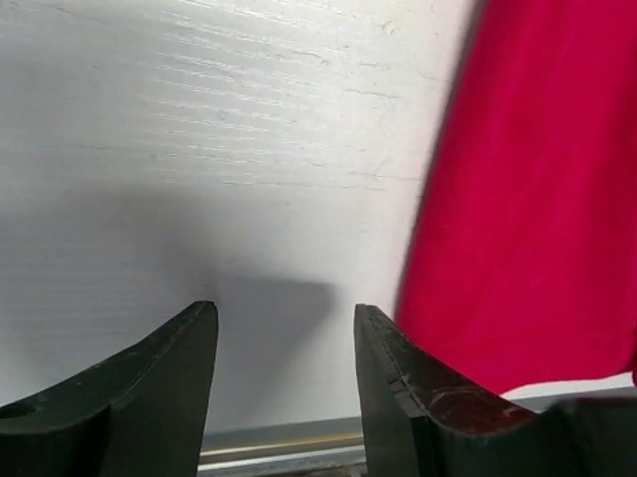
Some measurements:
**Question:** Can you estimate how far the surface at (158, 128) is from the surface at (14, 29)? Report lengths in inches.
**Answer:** ~1.3in

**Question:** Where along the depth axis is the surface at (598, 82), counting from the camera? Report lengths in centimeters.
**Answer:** ~15.9cm

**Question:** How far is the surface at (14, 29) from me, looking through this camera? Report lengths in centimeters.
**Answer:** ~10.4cm

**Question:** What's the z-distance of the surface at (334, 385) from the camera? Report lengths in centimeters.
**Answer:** ~18.3cm

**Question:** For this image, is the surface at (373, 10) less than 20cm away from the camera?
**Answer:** Yes

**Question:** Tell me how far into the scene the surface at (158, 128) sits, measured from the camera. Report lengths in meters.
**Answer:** ~0.123m

